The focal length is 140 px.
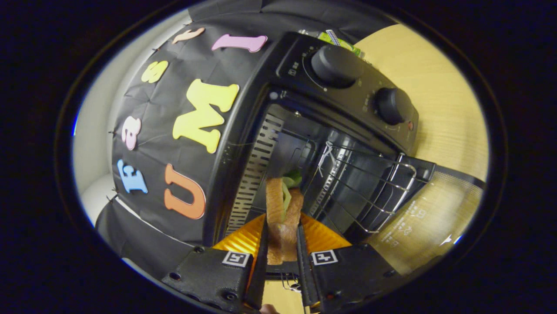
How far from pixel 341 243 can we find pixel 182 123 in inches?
30.04

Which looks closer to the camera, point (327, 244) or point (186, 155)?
point (327, 244)

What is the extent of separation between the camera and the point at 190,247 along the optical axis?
1.904 ft

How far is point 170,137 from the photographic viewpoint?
0.561 m

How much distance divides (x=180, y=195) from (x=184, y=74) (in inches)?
30.11

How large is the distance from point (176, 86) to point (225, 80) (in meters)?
0.340

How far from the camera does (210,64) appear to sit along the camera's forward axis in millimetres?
479

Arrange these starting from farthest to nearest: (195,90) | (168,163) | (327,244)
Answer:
(168,163) > (195,90) > (327,244)

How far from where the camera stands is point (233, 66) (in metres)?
0.475

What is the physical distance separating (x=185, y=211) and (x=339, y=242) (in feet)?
2.613

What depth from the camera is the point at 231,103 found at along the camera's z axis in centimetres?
52.2

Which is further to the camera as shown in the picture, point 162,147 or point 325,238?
point 162,147

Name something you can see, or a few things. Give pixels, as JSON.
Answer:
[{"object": "small red indicator", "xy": [410, 126]}, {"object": "toaster oven", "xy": [330, 144]}, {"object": "pale green leafy filling", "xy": [290, 180]}, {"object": "light wood-grain table", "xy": [439, 104]}, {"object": "sandwich", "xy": [285, 209]}]

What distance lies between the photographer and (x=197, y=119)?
545mm

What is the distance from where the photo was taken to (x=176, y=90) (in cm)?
51.4

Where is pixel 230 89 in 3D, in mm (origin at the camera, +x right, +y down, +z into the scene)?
(-222, -364, 508)

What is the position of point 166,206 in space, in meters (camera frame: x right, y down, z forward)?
(-0.674, 0.289, 0.592)

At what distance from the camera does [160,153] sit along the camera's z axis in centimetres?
57.0
